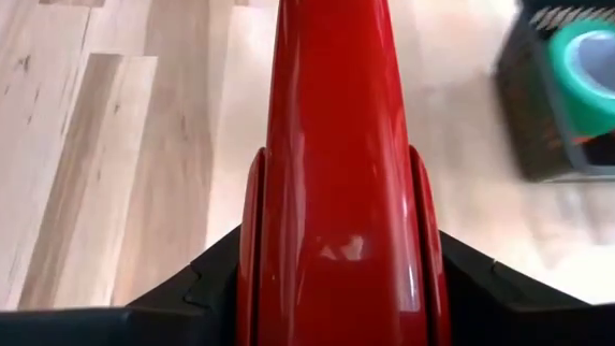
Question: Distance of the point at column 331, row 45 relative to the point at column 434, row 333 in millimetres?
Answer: 68 mm

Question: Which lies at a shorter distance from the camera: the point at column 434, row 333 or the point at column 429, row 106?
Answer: the point at column 434, row 333

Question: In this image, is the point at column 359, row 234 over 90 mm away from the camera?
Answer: no

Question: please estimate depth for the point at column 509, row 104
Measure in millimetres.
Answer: 226 mm

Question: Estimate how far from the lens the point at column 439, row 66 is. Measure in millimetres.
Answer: 240 mm

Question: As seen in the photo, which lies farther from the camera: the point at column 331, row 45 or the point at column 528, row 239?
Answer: the point at column 528, row 239

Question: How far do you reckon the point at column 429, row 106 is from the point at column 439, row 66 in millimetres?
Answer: 35 mm

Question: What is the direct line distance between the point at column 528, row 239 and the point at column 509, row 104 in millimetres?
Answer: 87 mm

